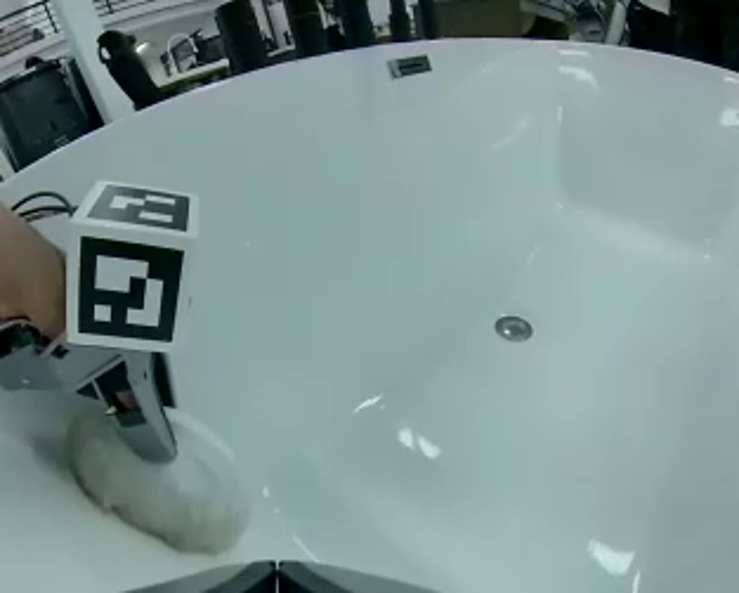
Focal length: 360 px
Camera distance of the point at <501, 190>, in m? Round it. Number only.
0.73
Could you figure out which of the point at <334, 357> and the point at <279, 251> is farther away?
point at <334, 357>
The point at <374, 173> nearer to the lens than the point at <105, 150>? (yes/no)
No.
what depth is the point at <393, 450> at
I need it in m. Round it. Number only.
0.45
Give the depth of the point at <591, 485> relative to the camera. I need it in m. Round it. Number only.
0.39
